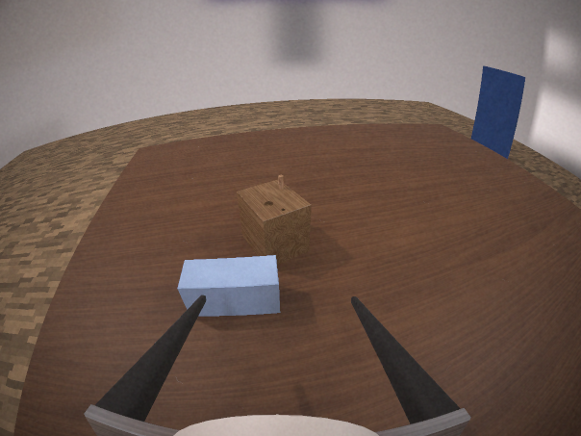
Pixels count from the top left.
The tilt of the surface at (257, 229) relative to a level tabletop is 90 degrees.
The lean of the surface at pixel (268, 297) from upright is 0 degrees.
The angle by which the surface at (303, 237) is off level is 90 degrees.
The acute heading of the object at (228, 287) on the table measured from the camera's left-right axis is 7 degrees.
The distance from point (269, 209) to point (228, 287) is 9.5 centimetres.
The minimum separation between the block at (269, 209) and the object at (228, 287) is 2.5 centimetres.
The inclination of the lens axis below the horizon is 36 degrees.
